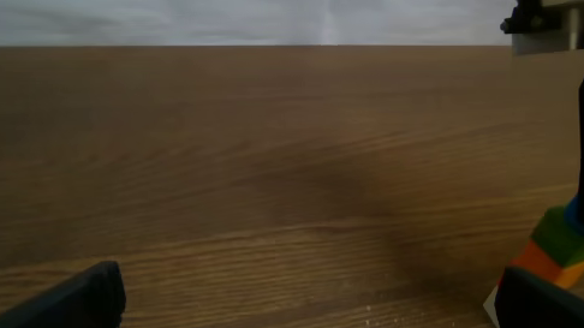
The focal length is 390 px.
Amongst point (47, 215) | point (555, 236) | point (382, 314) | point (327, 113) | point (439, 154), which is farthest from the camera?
point (327, 113)

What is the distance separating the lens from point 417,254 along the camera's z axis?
32.4 centimetres

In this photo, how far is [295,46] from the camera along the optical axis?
2.102 ft

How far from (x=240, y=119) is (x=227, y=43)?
0.708 feet

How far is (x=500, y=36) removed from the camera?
744 millimetres

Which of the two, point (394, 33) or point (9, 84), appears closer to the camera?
point (9, 84)

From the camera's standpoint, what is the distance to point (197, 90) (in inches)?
19.55

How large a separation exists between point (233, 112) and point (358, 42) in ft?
1.038

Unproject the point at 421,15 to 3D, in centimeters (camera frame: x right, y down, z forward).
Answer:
(22.9, -26.3, 66.8)

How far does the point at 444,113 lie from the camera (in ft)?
1.692

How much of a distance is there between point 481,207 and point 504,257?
0.061m

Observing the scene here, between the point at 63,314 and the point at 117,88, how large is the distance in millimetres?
453

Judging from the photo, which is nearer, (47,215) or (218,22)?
(47,215)

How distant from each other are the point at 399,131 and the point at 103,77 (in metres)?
0.379

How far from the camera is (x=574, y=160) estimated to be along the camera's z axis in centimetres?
45.8

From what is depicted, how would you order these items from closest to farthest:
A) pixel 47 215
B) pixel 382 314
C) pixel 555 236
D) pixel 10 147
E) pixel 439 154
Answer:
pixel 555 236
pixel 382 314
pixel 47 215
pixel 10 147
pixel 439 154

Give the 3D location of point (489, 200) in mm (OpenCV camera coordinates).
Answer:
(199, 36, 385)

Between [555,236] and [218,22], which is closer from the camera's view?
[555,236]

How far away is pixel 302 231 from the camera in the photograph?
333mm

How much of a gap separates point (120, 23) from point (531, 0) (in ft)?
1.730

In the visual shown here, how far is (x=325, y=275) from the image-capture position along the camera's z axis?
0.300 m

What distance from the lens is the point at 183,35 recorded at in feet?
1.934

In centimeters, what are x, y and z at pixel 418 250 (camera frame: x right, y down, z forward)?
(10.7, 7.3, 32.7)
